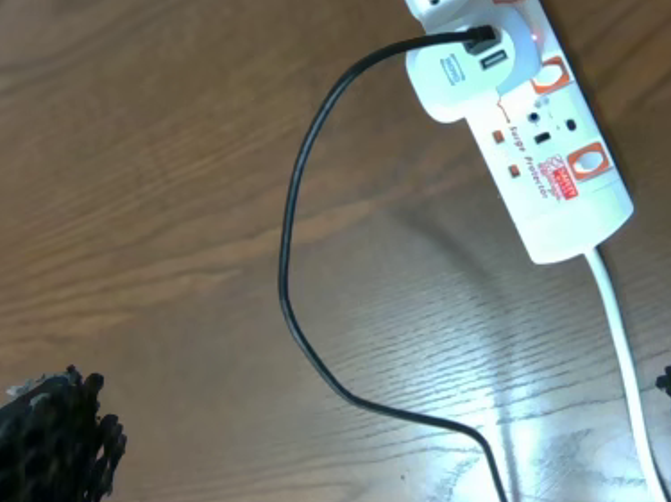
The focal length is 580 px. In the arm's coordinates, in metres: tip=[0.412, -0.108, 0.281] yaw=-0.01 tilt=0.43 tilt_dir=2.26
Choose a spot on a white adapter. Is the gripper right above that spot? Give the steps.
White adapter: at (505, 86)
Spot straight below the gripper: (494, 203)
Error right in the picture ≈ 0.008 m
Error up in the picture ≈ 0.069 m
Picture right, in the arm's axes = (cos(yaw), sin(yaw)) = (cos(-0.01), sin(-0.01)) = (1.000, -0.010)
Picture up, in the arm's axes = (-sin(yaw), cos(yaw)) = (0.010, 1.000)
Move = error right × picture right + error up × picture up = 0.008 × (1.000, -0.010) + 0.069 × (0.010, 1.000) = (0.009, 0.069) m
Goal = tip + move = (0.412, -0.108) + (0.009, 0.069) = (0.421, -0.039) m
Distance to move = √(0.009² + 0.069²) = 0.070 m
Lined up (within 0.02 m)? 0.070 ≥ 0.02, so no
